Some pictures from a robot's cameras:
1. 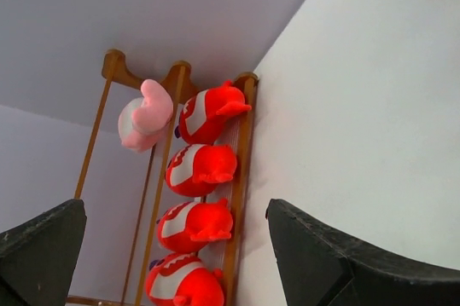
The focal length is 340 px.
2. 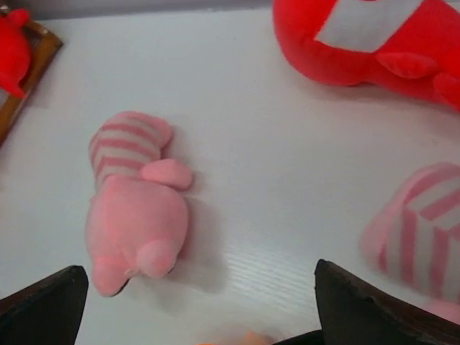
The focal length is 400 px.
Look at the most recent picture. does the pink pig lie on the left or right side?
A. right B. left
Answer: B
